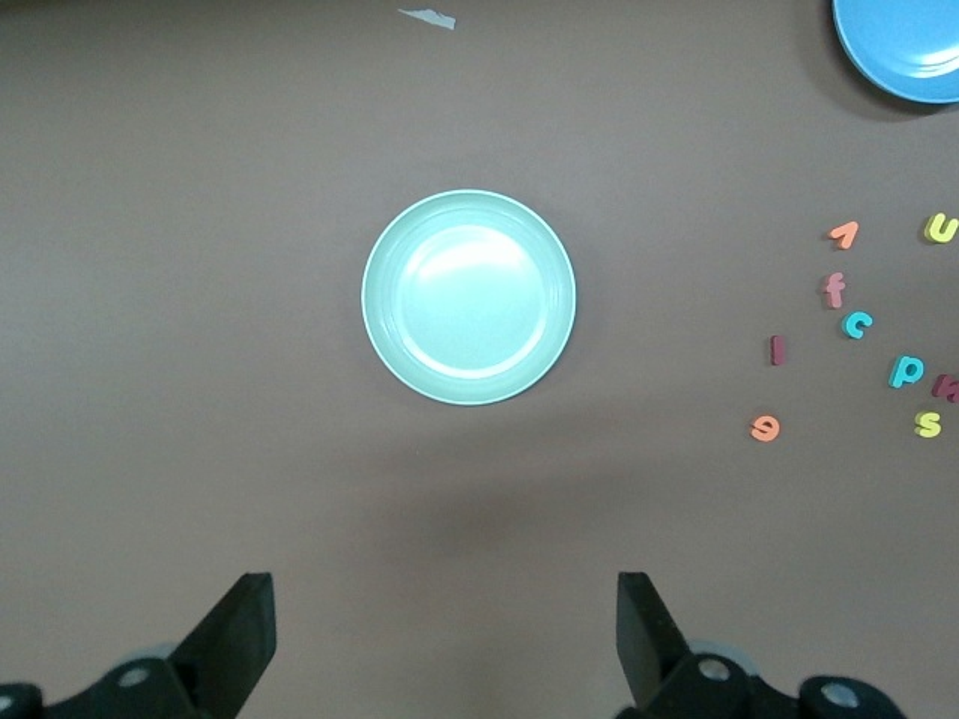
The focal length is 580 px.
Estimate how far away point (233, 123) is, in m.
0.546
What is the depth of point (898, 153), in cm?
53.8
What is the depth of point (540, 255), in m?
0.542
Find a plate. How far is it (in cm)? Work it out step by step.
Pixel: (468, 277)
Endpoints: (361, 297), (574, 297)
Size in pixels = 574 - 361 = 213 px
Actual size ≈ 19.7 cm
Depth = focal length * actual size / size in pixels = 580 * 19.7 / 213 = 53.6 cm
